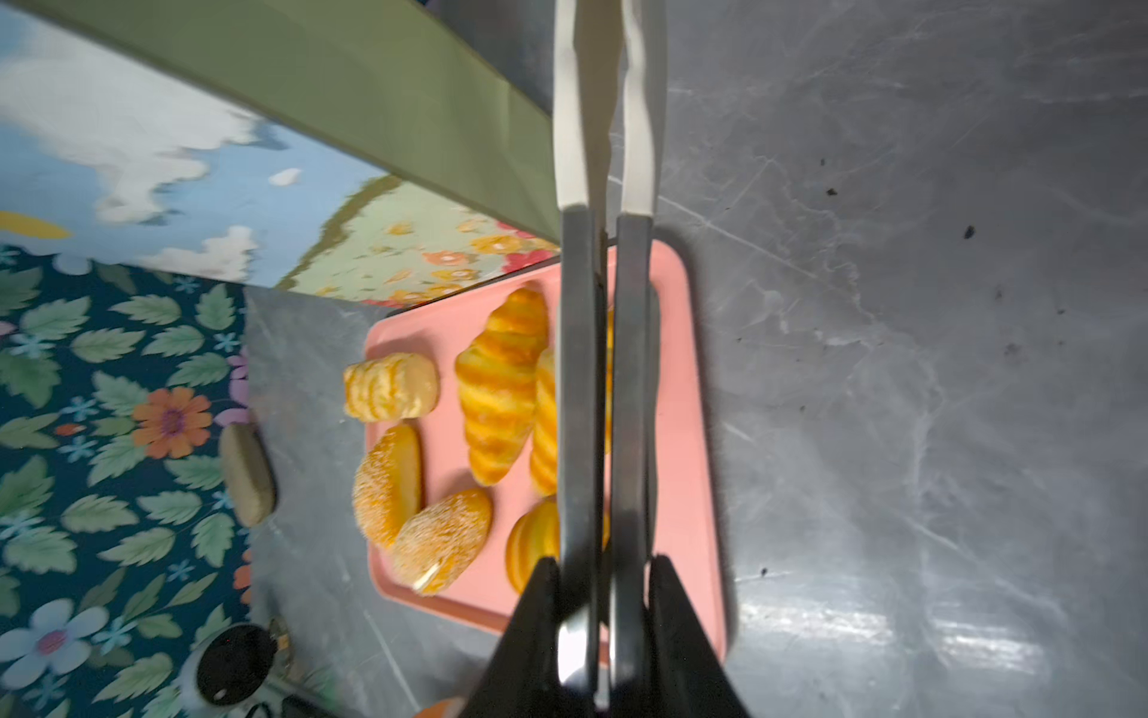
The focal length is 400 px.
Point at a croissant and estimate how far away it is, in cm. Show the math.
Pixel: (496, 362)
Edge pixels: (479, 482), (511, 294)
Size in the image = sqrt((511 - 479)^2 + (482 - 294)^2) = 191 px
Real size ≈ 14.7 cm
Distance = focal length * real size / size in the image = 400 * 14.7 / 191 = 30.8 cm
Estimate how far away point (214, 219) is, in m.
0.23
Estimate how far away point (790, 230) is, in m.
0.24
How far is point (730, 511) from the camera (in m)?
0.25
